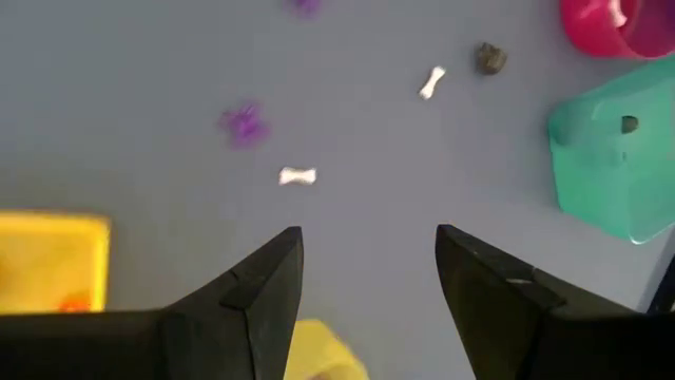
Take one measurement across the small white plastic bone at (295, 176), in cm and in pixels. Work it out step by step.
Actual size ≈ 2.5 cm
Edge pixels: (280, 176), (315, 176)
Apparent size = 315 - 280 = 35 px
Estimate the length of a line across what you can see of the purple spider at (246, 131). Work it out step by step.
Actual size ≈ 2.4 cm
Edge pixels: (236, 110), (252, 144)
Apparent size = sqrt((252 - 236)^2 + (144 - 110)^2) = 38 px
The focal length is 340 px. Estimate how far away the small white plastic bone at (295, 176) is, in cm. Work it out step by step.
Distance from the camera = focal length * actual size / apparent size = 340 * 2.5 / 35 = 24.3 cm
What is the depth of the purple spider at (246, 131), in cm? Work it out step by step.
Distance from the camera = focal length * actual size / apparent size = 340 * 2.4 / 38 = 21.5 cm
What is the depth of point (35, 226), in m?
0.154
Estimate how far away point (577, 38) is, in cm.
29.4
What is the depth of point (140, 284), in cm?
22.4
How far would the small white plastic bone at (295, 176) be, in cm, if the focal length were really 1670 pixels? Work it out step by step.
Distance from the camera = focal length * actual size / apparent size = 1670 * 2.5 / 35 = 119.3 cm
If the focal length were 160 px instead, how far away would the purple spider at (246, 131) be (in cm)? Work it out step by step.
Distance from the camera = focal length * actual size / apparent size = 160 * 2.4 / 38 = 10.1 cm
